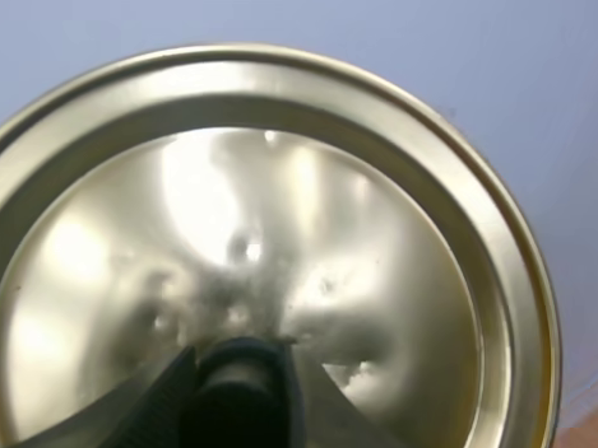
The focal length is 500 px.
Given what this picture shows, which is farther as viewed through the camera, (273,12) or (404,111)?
(273,12)

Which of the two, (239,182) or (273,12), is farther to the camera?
(273,12)

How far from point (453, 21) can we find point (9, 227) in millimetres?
295

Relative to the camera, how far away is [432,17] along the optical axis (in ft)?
1.057

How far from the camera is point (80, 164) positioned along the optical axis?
155mm

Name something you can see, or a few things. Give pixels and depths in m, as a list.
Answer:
- black knob [236,413]: 0.106 m
- lid [219,194]: 0.158 m

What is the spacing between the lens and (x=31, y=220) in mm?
155

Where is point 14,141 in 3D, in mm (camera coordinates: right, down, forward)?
(-84, -24, 146)

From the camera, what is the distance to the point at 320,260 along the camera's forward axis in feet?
0.528

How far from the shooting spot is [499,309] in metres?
0.157

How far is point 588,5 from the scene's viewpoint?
37.7cm

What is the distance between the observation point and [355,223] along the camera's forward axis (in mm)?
162

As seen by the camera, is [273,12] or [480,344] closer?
[480,344]

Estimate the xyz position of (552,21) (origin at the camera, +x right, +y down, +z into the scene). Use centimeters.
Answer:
(18.6, -14.9, 36.9)

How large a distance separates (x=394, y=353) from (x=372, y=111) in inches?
3.05

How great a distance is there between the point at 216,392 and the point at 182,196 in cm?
7.1

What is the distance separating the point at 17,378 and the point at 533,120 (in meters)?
0.400

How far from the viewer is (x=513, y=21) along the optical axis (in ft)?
1.161
